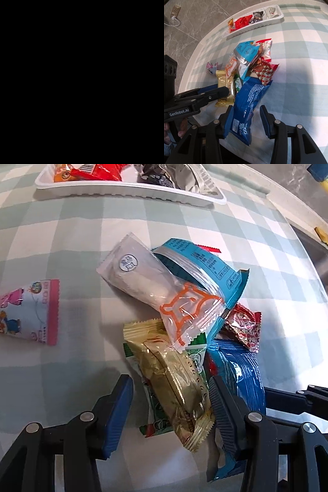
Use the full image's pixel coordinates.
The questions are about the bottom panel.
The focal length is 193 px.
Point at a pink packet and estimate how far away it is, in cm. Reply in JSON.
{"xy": [8, 309], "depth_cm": 11.6}
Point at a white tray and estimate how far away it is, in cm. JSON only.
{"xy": [130, 191], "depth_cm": 20.8}
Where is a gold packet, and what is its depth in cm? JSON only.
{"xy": [173, 387], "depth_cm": 12.3}
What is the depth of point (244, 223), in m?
0.276
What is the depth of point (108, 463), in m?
0.126
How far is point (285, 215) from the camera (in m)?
0.467
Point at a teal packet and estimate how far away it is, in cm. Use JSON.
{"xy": [201, 263], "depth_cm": 16.8}
